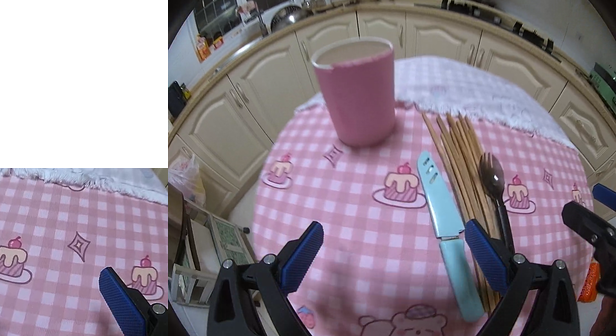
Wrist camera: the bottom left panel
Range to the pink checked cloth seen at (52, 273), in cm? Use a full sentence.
The camera is separated from the pink checked cloth seen at (52, 273) by 19.6 cm.
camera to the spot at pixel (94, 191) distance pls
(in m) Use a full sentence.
Relative to the camera, the spot at pixel (94, 191) sits at a depth of 0.245 m.
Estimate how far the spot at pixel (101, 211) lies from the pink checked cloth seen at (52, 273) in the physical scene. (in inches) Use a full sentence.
The spot at pixel (101, 211) lies at a distance from the pink checked cloth seen at (52, 273) of about 3.9 in.
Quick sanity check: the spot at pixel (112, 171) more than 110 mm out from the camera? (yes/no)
Yes
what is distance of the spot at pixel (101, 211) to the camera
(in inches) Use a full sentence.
The range from the camera to the spot at pixel (101, 211) is 9.3 in.
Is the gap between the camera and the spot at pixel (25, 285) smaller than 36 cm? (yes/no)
Yes
